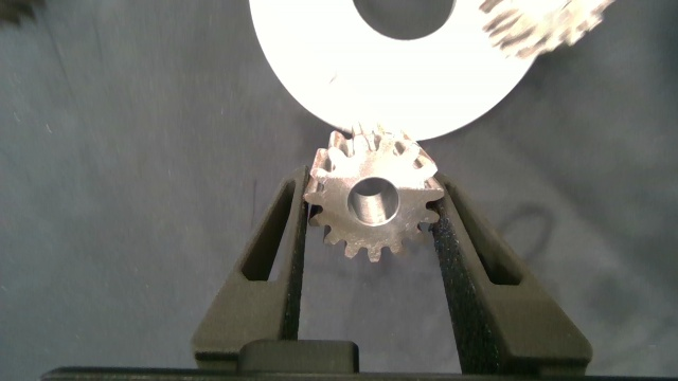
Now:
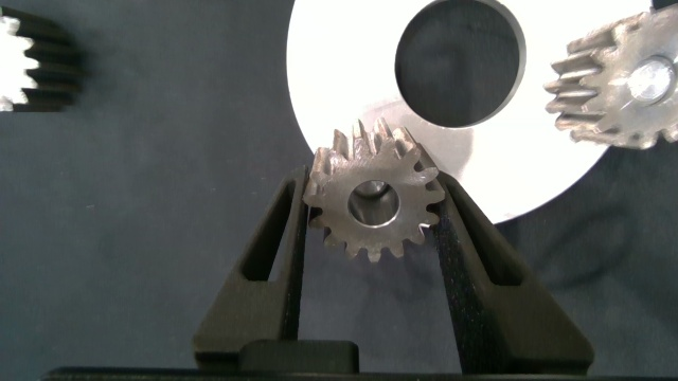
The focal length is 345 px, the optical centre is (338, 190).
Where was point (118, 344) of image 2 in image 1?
[74, 281]
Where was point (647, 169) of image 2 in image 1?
[566, 90]
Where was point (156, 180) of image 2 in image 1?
[120, 101]
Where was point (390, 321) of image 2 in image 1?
hidden
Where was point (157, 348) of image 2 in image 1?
[117, 283]
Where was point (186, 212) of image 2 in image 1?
[152, 134]
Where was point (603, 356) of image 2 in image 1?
[540, 265]
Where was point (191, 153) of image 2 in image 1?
[157, 74]
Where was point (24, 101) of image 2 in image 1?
out of view
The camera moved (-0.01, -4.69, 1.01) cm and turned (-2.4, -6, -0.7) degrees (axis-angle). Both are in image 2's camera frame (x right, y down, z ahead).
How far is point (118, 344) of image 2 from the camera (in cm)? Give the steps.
Match in image 1: (74, 281)
Lens distortion: small
With the camera's turn undone = (74, 281) rotated by (2.4, 6, 0.7) degrees = (128, 257)
Shift in y = 257 - 344 = -87 px
Pixels from centre = 257 - 190 = 67 px
Depth = (focal length * move down - pixels from centre * move ahead) / shift = (345 * (-4.69) - 67 * 1.01) / (-87) = (-1618.05 - 67.67) / (-87) = -1685.72 / (-87) = 19.4 cm
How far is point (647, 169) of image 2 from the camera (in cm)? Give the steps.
Match in image 1: (566, 90)
Lens distortion: small
With the camera's turn undone = (566, 90) rotated by (2.4, 6, 0.7) degrees = (627, 69)
Shift in y = 69 - 169 = -100 px
Pixels from centre = 69 - 190 = -121 px
Depth = (focal length * move down - pixels from centre * move ahead) / shift = (345 * (-4.69) - (-121) * 1.01) / (-100) = (-1618.05 - (-122.21)) / (-100) = -1495.84 / (-100) = 15.0 cm
